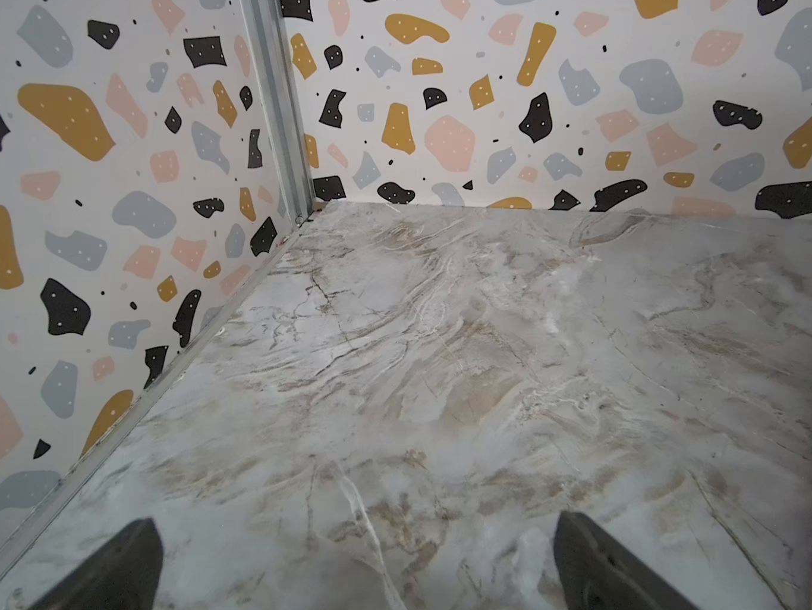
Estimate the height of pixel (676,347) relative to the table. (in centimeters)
0.0 cm
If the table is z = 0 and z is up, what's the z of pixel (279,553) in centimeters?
0.0 cm
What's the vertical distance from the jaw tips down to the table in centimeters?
10.6 cm
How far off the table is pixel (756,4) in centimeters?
15.2 cm
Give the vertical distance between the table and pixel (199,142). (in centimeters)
10.8 cm
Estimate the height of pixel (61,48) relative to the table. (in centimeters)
19.6 cm
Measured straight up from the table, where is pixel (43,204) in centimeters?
11.9 cm
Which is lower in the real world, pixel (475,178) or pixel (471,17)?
pixel (475,178)
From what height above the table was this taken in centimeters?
20.3 cm
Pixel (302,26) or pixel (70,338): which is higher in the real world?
pixel (302,26)
